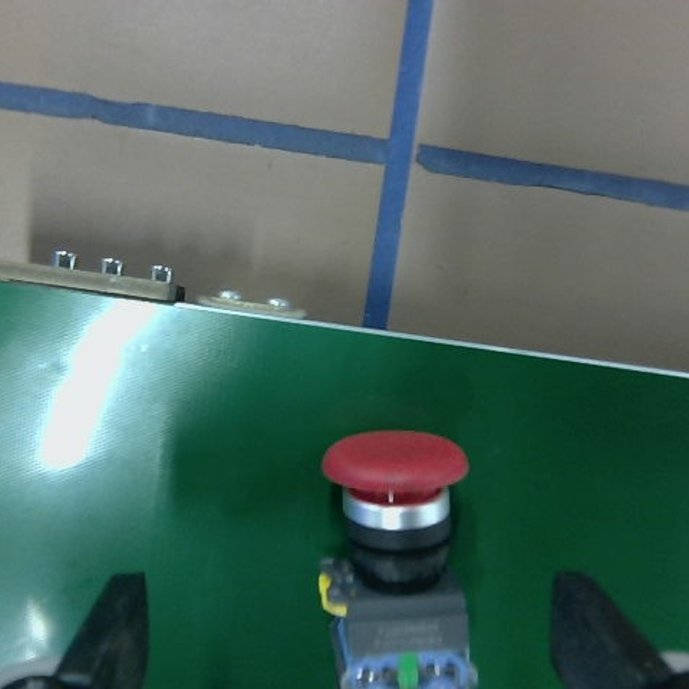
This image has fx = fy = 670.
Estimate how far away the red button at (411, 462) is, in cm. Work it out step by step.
True span: about 4.3 cm
Edge pixels: (323, 460), (467, 464)
Span in the image = sqrt((467 - 323)^2 + (464 - 460)^2) = 144 px
Depth = focal length * true span / span in the image = 670 * 4.3 / 144 = 20.0 cm
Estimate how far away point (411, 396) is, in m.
0.204
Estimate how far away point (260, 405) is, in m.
0.202
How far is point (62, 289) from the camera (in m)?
0.195
